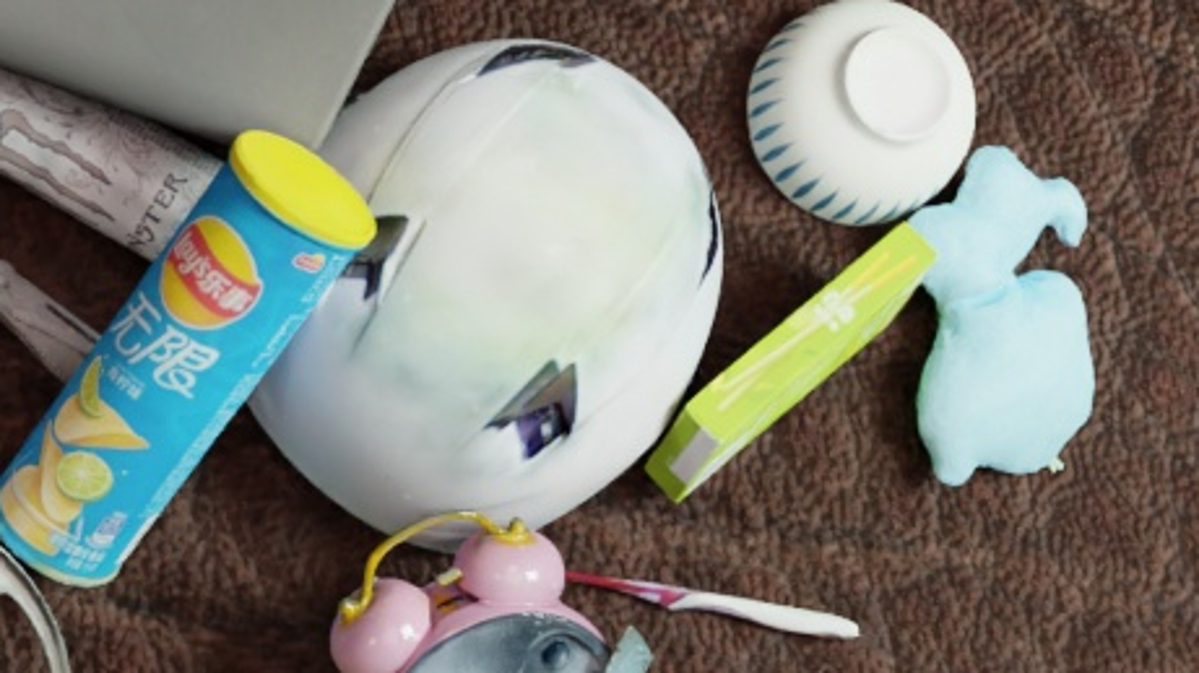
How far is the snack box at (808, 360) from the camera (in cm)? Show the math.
Edge pixels: (651, 478), (930, 244)
True size: about 17.6 cm
Apparent size = sqrt((930 - 651)^2 + (478 - 244)^2) = 364 px
Focal length: about 2390 px
Depth = focal length * true size / apparent size = 2390 * 17.6 / 364 = 115.6 cm
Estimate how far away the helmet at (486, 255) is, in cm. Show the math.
Edge pixels: (499, 38), (496, 520)
True size: about 22.4 cm
Apparent size = sqrt((499 - 496)^2 + (520 - 38)^2) = 482 px
Depth = focal length * true size / apparent size = 2390 * 22.4 / 482 = 111.1 cm
